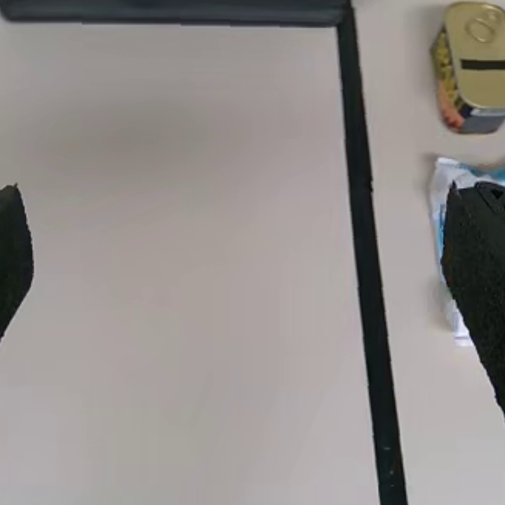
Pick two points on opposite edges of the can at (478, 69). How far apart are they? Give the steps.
Real size ≈ 10.6 cm
Endpoints: (470, 2), (487, 132)
Apparent size = √((487 - 470)² + (132 - 2)²) = 131 px
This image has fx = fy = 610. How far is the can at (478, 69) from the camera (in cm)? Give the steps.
Distance = focal length · real size / apparent size = 610 · 10.6 / 131 = 49.4 cm
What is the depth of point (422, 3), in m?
0.546
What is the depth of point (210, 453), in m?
0.383
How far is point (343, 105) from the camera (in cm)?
49.7
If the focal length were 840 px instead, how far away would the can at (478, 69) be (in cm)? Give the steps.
Distance = focal length · real size / apparent size = 840 · 10.6 / 131 = 68.0 cm
